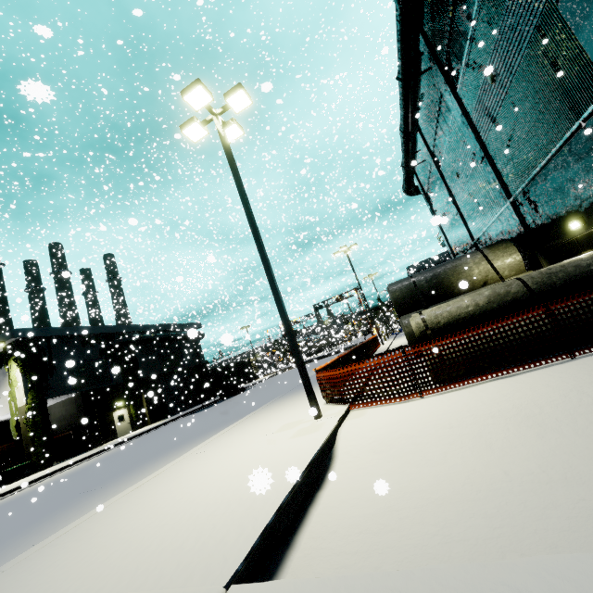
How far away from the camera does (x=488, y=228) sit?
677 inches

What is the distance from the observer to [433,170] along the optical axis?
79.2 feet

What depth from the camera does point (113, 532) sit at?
488cm

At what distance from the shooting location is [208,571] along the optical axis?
2.94 metres

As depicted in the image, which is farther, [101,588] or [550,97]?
[550,97]

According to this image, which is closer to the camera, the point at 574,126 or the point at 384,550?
the point at 384,550

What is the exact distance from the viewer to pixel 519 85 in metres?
9.76

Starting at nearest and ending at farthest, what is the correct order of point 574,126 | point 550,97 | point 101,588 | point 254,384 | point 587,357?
point 101,588
point 587,357
point 574,126
point 550,97
point 254,384

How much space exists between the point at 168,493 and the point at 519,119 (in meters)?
15.3

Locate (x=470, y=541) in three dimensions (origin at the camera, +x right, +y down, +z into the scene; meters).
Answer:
(1.64, 2.32, 2.80)

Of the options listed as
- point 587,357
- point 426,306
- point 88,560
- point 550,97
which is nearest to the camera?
point 88,560

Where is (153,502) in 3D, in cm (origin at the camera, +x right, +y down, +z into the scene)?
(-274, 394, 567)

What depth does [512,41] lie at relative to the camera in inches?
363

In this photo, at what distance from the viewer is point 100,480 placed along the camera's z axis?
11398 mm

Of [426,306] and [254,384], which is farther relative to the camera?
[254,384]

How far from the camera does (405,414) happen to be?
6.13m

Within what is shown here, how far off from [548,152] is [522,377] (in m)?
8.29

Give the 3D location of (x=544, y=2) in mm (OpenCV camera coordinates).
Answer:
(6325, -7507, 7566)

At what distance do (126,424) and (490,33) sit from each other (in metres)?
36.6

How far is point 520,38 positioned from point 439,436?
458 inches

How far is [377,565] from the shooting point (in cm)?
291

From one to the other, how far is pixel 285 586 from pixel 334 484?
2786 mm

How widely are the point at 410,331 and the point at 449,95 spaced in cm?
1181
